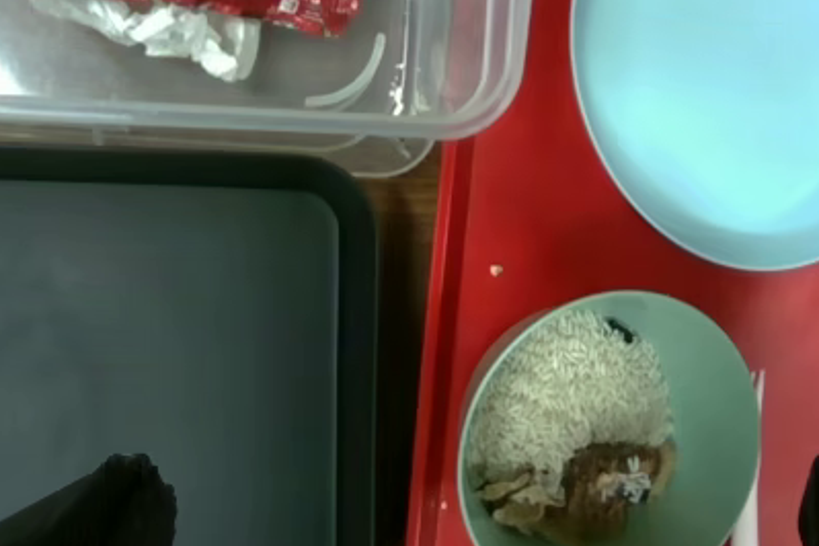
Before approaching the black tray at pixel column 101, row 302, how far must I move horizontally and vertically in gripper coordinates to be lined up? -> left by 132 millimeters, down by 43 millimeters
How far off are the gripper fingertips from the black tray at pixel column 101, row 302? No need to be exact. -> 188 millimeters
